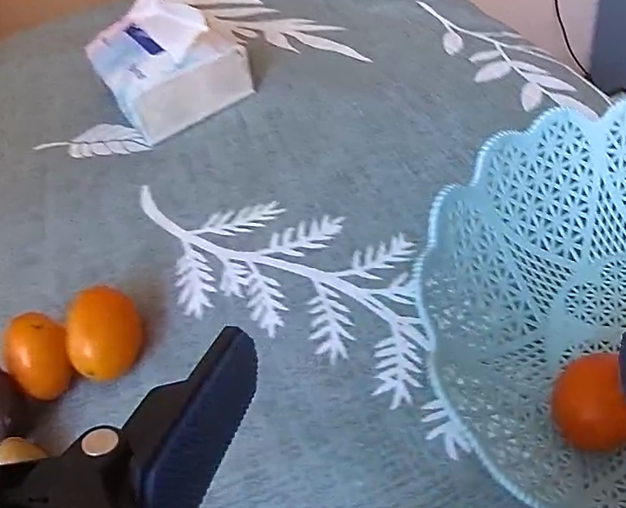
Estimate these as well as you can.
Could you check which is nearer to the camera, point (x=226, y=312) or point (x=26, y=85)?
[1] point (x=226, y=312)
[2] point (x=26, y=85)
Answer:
[1] point (x=226, y=312)
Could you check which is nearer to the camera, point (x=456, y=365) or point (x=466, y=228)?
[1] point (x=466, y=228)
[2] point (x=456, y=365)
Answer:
[2] point (x=456, y=365)
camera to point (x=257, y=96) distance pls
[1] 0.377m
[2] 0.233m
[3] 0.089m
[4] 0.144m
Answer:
[1] 0.377m
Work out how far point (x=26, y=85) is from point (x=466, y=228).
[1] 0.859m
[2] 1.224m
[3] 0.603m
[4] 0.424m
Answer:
[4] 0.424m
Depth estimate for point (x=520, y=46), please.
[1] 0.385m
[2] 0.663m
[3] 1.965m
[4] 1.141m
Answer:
[1] 0.385m
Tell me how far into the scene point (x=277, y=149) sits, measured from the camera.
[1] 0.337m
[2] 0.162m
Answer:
[1] 0.337m
